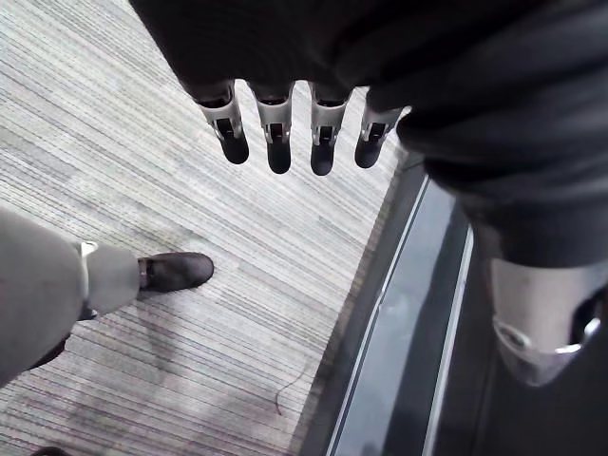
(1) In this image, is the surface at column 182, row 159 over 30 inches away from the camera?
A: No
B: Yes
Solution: A
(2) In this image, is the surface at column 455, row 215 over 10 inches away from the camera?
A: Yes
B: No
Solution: A
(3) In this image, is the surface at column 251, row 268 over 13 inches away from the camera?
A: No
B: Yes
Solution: B
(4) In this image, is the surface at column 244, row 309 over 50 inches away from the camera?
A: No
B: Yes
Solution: A
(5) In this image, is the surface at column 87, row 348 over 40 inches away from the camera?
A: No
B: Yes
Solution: A
